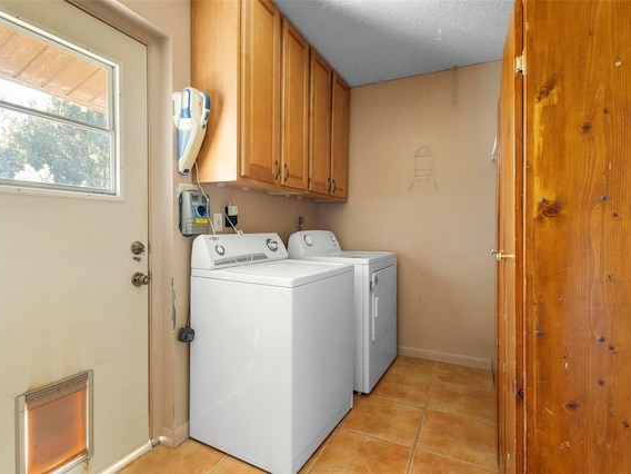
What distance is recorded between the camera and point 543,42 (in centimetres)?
78

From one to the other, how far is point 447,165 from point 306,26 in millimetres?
1474

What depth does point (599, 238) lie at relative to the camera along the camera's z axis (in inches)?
29.4

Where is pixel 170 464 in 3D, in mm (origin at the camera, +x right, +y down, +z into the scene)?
(-675, 1063, 1523)

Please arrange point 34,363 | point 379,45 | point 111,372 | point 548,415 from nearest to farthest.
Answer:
point 548,415 → point 34,363 → point 111,372 → point 379,45

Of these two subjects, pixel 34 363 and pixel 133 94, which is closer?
pixel 34 363

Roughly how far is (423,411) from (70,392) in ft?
5.94

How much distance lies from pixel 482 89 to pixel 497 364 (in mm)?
2024

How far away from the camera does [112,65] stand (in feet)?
4.76

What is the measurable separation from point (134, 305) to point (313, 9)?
6.22ft

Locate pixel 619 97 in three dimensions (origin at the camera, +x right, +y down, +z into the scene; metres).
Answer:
(0.72, -0.33, 0.73)

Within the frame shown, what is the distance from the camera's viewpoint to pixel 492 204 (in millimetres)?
2449

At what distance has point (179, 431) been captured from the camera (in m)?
1.66

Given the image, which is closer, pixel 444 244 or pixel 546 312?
pixel 546 312

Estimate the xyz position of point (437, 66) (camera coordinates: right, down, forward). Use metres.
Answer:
(0.97, -1.36, 2.52)

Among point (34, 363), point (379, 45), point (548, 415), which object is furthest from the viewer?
point (379, 45)

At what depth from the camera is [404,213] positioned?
9.04ft

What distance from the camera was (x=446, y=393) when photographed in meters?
2.14

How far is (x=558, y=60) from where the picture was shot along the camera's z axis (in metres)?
0.77

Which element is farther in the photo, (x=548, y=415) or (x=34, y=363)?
(x=34, y=363)

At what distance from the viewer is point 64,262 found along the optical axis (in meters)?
1.30

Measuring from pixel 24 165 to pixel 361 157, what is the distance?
232cm

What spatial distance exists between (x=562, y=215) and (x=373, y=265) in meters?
1.41
